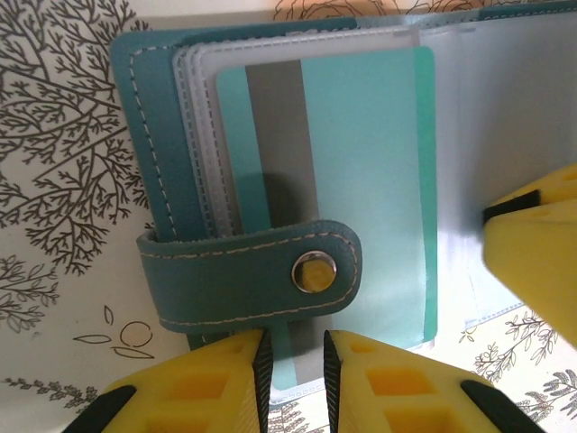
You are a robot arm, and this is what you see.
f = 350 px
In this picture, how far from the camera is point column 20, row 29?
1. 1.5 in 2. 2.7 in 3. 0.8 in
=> 2.
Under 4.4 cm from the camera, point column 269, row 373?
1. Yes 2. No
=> 2.
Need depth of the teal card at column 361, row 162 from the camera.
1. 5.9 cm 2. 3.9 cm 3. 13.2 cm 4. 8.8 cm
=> 4.
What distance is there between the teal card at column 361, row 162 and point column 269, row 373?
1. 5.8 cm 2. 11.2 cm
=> 1.
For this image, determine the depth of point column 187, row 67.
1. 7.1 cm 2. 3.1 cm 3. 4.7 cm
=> 1.
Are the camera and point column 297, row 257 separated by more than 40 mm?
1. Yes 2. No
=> 1.
